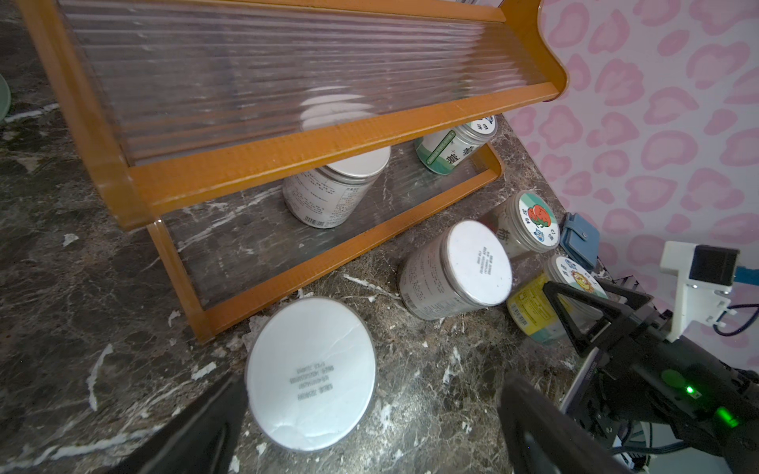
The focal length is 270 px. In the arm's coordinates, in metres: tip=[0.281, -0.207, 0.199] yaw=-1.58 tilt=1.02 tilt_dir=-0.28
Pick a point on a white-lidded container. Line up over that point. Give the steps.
White-lidded container: at (312, 361)
Going straight down, the gripper lands at: (315, 387)
Gap right in the picture ≈ -0.003 m
Gap up in the picture ≈ 0.015 m
Picture right, in the arm's axes = (cos(yaw), sin(yaw)) = (cos(-1.58), sin(-1.58)) = (-0.009, -1.000)
Picture up, in the arm's axes = (-sin(yaw), cos(yaw)) = (1.000, -0.009)
Move = gap right × picture right + gap up × picture up = -0.003 × (-0.009, -1.000) + 0.015 × (1.000, -0.009) = (0.015, 0.003) m
Target = tip + move = (0.281, -0.207) + (0.015, 0.003) = (0.296, -0.204) m
Length of the move = √(0.015² + 0.003²) = 0.015 m
Lined up to begin with (within 0.02 m)? 0.015 < 0.02, so yes
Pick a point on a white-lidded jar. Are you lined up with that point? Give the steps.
White-lidded jar: at (454, 279)
Going straight down, the gripper lands at: (315, 387)
Gap right in the picture ≈ 0.124 m
Gap up in the picture ≈ 0.085 m
Picture right, in the arm's axes = (cos(yaw), sin(yaw)) = (cos(-1.58), sin(-1.58)) = (-0.009, -1.000)
Picture up, in the arm's axes = (-sin(yaw), cos(yaw)) = (1.000, -0.009)
Move = gap right × picture right + gap up × picture up = 0.124 × (-0.009, -1.000) + 0.085 × (1.000, -0.009) = (0.084, -0.125) m
Target = tip + move = (0.281, -0.207) + (0.084, -0.125) = (0.365, -0.332) m
Length of the move = √(0.084² + (-0.125)²) = 0.151 m
Lined up (within 0.02 m)? 0.151 ≥ 0.02, so no
